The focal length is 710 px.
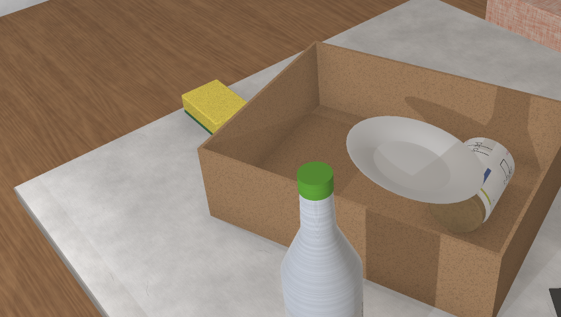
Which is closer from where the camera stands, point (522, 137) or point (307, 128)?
point (522, 137)

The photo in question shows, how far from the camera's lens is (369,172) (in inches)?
33.50

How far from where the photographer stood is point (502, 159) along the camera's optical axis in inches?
36.58

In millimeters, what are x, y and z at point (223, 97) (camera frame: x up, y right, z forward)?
(99, -93, 1158)

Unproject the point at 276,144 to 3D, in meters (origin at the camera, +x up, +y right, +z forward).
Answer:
(0.022, -0.007, 1.088)

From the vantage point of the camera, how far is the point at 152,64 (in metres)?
2.56

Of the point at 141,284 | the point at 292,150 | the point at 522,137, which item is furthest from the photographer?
the point at 292,150

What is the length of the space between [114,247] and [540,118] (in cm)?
59.9

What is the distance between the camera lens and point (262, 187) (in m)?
0.89

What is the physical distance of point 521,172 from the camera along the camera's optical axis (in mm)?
1007

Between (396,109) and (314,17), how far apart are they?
5.581ft

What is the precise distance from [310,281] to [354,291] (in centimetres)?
4.5

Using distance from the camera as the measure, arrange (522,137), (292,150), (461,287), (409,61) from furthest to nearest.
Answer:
(409,61)
(292,150)
(522,137)
(461,287)

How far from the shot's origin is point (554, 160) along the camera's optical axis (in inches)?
33.61

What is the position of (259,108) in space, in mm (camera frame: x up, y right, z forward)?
(71, -30, 1015)

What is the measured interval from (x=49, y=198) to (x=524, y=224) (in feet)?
2.18

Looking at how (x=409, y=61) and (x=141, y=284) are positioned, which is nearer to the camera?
(x=141, y=284)

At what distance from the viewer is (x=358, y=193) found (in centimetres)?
100.2

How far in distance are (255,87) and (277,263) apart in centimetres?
41.2

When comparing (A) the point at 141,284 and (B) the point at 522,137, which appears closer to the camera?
(A) the point at 141,284

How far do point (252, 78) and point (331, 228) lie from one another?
0.69 meters

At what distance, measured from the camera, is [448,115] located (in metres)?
1.04

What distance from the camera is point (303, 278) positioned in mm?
629
